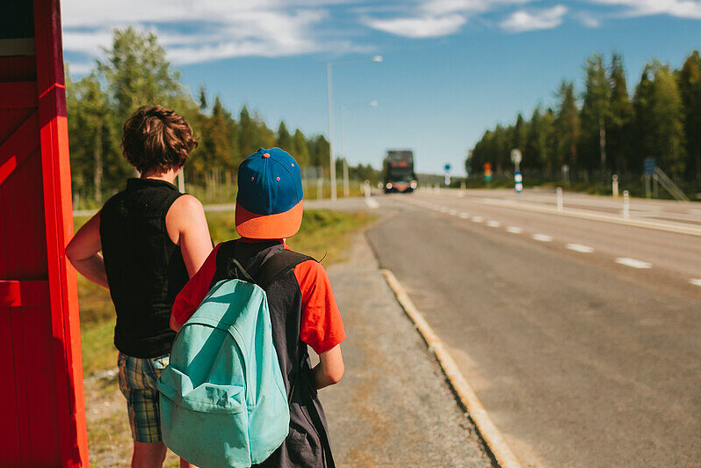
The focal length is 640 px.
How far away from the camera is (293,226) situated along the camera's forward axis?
81.0 inches

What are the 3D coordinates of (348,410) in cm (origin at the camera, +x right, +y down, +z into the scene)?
(-2, 137, 503)

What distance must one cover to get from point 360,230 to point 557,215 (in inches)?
318

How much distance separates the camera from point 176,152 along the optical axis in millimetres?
2718

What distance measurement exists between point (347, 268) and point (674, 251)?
22.6 feet

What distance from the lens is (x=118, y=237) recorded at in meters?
2.66

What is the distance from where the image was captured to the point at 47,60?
10.3 feet

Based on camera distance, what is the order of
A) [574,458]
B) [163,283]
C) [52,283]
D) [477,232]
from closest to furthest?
1. [163,283]
2. [52,283]
3. [574,458]
4. [477,232]

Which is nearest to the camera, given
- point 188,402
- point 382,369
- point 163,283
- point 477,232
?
point 188,402

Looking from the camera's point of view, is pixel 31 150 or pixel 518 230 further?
pixel 518 230

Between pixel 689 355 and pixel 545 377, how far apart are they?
153 cm

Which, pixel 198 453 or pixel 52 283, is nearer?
pixel 198 453

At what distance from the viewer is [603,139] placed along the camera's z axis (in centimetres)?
6964

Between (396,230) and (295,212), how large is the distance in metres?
19.9

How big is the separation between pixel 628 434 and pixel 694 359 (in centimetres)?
205

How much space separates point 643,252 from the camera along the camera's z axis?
13378mm

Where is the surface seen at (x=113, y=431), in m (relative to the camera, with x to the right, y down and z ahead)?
(-1.77, 1.47, 4.86)

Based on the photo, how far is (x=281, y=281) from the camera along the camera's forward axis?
1.98m

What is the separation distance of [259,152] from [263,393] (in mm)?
755

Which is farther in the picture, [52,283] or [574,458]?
[574,458]

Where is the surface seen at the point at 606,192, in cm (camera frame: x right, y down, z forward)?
(2298, -375, 5645)

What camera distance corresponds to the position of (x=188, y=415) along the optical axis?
189cm

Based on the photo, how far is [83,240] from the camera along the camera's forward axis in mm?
2822
